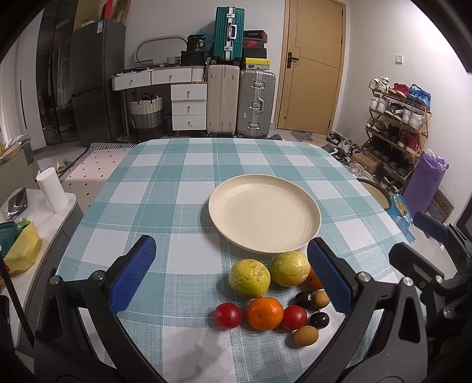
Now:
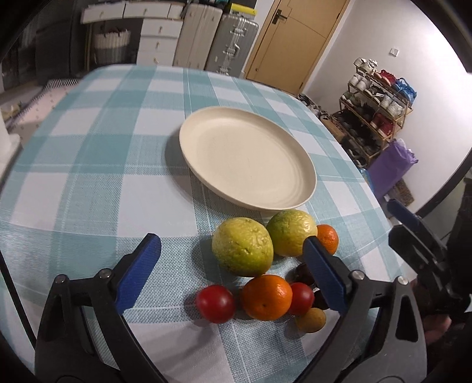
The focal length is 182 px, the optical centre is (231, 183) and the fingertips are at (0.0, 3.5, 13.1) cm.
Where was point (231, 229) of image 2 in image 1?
[238, 266]
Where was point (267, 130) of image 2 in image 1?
[282, 187]
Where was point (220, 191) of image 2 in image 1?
[238, 244]
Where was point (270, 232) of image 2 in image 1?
[270, 268]
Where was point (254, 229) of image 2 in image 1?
[253, 265]
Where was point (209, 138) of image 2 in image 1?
[233, 203]
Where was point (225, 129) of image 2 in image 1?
[246, 193]
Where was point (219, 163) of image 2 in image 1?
[240, 222]
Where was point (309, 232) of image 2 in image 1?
[298, 266]
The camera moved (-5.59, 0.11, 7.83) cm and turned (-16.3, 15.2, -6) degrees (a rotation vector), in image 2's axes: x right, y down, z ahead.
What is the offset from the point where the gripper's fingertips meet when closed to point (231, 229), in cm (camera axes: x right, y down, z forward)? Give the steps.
Same point in image 1: (238, 266)
Lens distortion: small
Without the rotation = (238, 266) rotated by (16.3, -15.2, 6) degrees = (184, 208)
Disparity in x = 184 - 231 = -47 px
Pixels from centre = 184 - 231 = -47 px
Depth = (focal length × move right - pixels from centre × move ahead) / disparity = (182 × (-5.59) - (-47) × 7.83) / (-47) = (-1017.38 - (-368.01)) / (-47) = -649.37 / (-47) = 13.8 cm
Right of the camera = (x - centre x) × depth / focal length = (231 - 231) × 13.8 / 182 = 0.0 cm
Down from the camera = (y - centre y) × depth / focal length = (229 - 183) × 13.8 / 182 = 3.5 cm
From the fingertips = (right, down, depth) - fingertips = (0.0, 3.5, 13.8) - (0.0, 3.5, 13.1) = (0.0, 0.0, 0.7) cm
Between the fingers? maybe
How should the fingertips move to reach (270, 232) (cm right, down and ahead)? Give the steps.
Same point in image 1: (270, 268)
Lens distortion: small
Without the rotation = (270, 268) rotated by (16.3, -15.2, 6) degrees = (214, 211)
Disparity in x = 214 - 270 = -56 px
Pixels from centre = 214 - 231 = -17 px
Depth = (focal length × move right - pixels from centre × move ahead) / disparity = (182 × (-5.59) - (-17) × 7.83) / (-56) = (-1017.38 - (-133.11)) / (-56) = -884.27 / (-56) = 15.8 cm
Right of the camera ≈ 3.6 cm
Down from the camera ≈ 4.4 cm
From the fingertips = (right, down, depth) - fingertips = (3.6, 4.4, 15.8) - (0.0, 3.5, 13.1) = (3.6, 0.9, 2.7) cm
Between the fingers? no
